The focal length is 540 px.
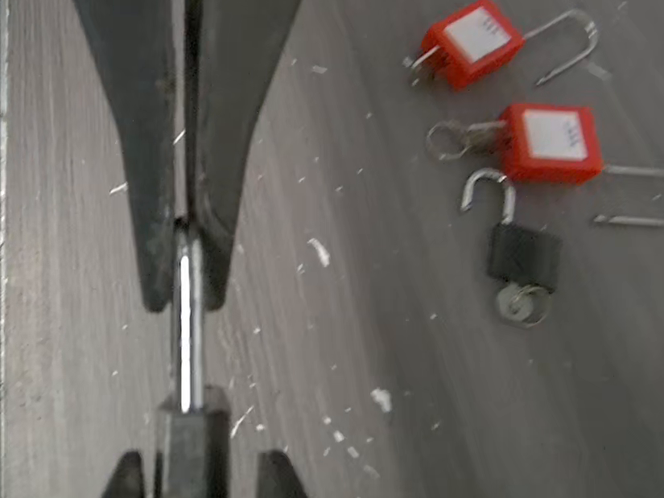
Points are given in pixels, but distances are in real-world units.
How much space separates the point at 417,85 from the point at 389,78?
0.057 ft

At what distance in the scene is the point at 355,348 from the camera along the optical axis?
0.993 ft

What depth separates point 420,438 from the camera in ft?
0.978

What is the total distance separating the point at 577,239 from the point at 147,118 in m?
0.308

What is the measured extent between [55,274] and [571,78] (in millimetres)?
337

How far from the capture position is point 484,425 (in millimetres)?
307

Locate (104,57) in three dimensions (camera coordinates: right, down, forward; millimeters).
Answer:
(-36, -28, 77)

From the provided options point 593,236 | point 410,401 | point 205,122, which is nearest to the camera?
point 205,122

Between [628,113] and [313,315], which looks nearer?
[313,315]

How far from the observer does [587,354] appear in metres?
0.328

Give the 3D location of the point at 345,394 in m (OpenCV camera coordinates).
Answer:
(0.002, 0.067, 0.295)

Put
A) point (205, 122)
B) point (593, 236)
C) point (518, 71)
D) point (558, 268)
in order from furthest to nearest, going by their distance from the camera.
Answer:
point (518, 71) > point (593, 236) > point (558, 268) > point (205, 122)

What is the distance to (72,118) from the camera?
303 mm

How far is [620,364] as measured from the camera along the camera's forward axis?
330mm

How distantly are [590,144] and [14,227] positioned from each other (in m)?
0.329

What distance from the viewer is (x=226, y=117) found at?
89mm

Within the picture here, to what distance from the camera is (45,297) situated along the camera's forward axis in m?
0.275

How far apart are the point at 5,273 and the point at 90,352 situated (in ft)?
0.213

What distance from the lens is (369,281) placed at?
31.4 centimetres

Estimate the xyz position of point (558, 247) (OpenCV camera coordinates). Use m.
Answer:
(0.114, -0.004, 0.328)

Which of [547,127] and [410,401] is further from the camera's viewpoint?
[547,127]

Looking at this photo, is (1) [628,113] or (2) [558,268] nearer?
(2) [558,268]

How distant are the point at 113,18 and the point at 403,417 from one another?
0.844 feet
